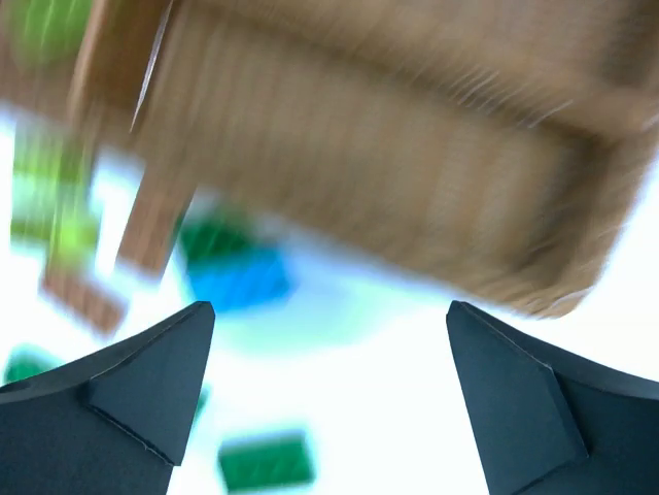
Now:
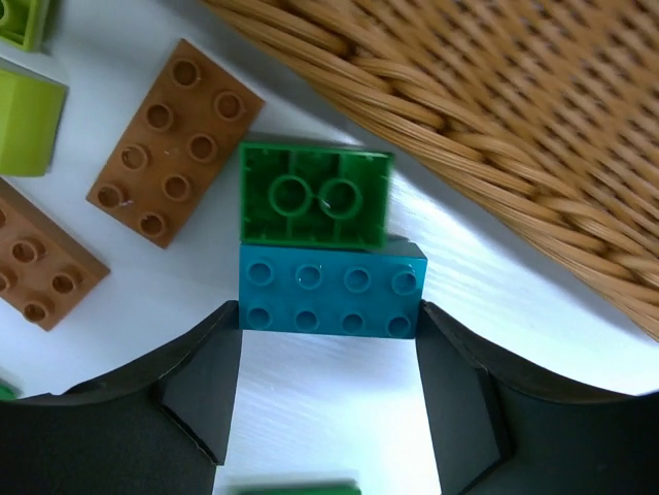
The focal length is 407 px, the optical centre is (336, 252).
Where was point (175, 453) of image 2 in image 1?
on the gripper
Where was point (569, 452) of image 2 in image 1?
on the gripper
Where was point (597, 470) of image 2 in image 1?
on the gripper
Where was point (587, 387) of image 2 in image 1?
on the gripper
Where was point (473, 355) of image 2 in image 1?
on the gripper
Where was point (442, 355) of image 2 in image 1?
on the gripper
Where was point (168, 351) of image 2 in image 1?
on the gripper
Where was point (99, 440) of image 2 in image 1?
on the gripper
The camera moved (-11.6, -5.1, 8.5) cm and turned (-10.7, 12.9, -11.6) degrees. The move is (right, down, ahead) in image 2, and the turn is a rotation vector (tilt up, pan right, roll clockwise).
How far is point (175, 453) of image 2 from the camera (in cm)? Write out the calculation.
In image 1: it moves with the camera, so can't triangulate
Depth ≈ 8.2 cm
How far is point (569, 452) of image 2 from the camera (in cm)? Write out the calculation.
In image 1: it moves with the camera, so can't triangulate
Depth ≈ 5.5 cm
